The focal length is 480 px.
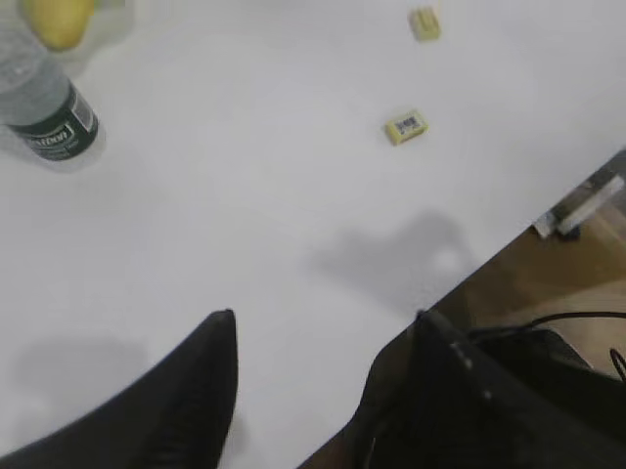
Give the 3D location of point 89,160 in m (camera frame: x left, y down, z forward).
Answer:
(0.194, -0.049, 0.421)

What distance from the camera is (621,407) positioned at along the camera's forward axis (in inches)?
21.37

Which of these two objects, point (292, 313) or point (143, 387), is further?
point (292, 313)

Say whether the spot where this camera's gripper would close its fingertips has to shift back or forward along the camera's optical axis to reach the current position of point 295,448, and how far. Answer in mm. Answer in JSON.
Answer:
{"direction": "forward", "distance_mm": 219}

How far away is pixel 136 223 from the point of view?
0.407 meters

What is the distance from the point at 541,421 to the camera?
0.072 m

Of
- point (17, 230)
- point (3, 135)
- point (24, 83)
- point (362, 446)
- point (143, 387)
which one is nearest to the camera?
point (143, 387)

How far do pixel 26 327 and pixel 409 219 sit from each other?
31.5 cm

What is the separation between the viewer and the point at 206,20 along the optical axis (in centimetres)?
49.4

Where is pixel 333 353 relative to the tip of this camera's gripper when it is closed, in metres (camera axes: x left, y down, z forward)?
(-0.013, 0.072, 0.245)

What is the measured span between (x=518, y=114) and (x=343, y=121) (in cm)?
16.3

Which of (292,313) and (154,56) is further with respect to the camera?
(154,56)

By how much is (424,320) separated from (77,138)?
36.5 centimetres

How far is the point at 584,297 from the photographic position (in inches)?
41.59

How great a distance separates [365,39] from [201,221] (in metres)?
0.246

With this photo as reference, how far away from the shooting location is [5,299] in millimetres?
381

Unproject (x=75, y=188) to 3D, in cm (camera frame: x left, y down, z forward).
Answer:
(20.5, -2.5, 41.9)

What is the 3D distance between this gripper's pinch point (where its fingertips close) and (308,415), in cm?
25.4

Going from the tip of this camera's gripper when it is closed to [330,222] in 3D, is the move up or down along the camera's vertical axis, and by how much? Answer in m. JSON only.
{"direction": "up", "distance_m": 0.027}

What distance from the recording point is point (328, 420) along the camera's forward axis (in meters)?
0.347

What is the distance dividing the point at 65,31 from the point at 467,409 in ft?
1.576

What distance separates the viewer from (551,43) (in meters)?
0.483

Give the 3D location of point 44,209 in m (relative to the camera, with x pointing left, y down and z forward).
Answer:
(0.228, -0.006, 0.412)

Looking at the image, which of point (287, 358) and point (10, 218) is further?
point (10, 218)

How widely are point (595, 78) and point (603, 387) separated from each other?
370 mm

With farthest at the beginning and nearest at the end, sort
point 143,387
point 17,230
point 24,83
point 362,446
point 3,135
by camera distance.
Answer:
point 362,446, point 3,135, point 17,230, point 24,83, point 143,387

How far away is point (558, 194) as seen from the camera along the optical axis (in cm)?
42.0
